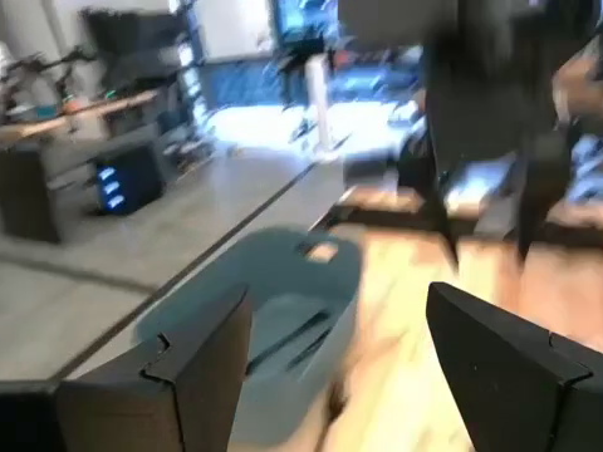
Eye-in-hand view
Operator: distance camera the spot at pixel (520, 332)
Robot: roughly 0.07 m
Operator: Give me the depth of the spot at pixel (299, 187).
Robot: roughly 3.13 m
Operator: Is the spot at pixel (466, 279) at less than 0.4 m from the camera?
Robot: no
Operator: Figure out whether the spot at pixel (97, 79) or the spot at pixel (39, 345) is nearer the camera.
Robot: the spot at pixel (39, 345)
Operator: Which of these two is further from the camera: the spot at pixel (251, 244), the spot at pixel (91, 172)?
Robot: the spot at pixel (91, 172)
